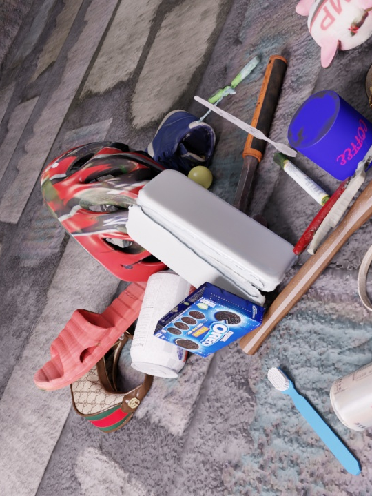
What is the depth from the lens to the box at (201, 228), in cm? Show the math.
Edges: (137, 196), (276, 287)
Actual span parallel to the image plane ≈ 21.2 cm
Apparent span = sqrt((276 - 137)^2 + (287 - 196)^2) = 166 px
Focal length ≈ 630 px
Distance = focal length * actual span / apparent span = 630 * 21.2 / 166 = 80.5 cm
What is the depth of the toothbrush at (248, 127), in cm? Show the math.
Edges: (194, 97), (296, 156)
Actual span parallel to the image plane ≈ 15.6 cm
Apparent span = sqrt((296 - 194)^2 + (156 - 97)^2) = 118 px
Distance = focal length * actual span / apparent span = 630 * 15.6 / 118 = 83.3 cm
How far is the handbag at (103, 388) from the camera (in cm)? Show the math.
Edges: (71, 396), (132, 336)
Actual span parallel to the image plane ≈ 13.2 cm
Apparent span = sqrt((132 - 71)^2 + (396 - 336)^2) = 86 px
Distance = focal length * actual span / apparent span = 630 * 13.2 / 86 = 96.7 cm
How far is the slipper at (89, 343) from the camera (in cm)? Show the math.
Edges: (139, 282), (43, 390)
Actual span parallel to the image plane ≈ 22.7 cm
Apparent span = sqrt((139 - 43)^2 + (390 - 282)^2) = 144 px
Distance = focal length * actual span / apparent span = 630 * 22.7 / 144 = 99.3 cm
